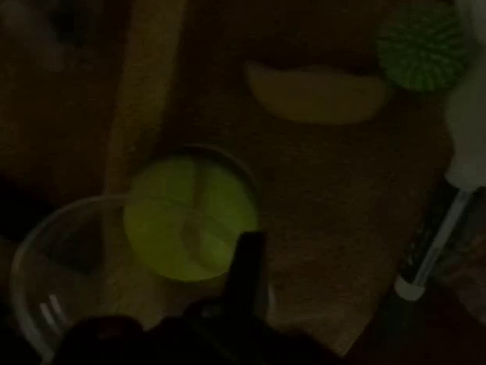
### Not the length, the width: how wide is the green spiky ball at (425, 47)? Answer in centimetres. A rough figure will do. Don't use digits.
four centimetres

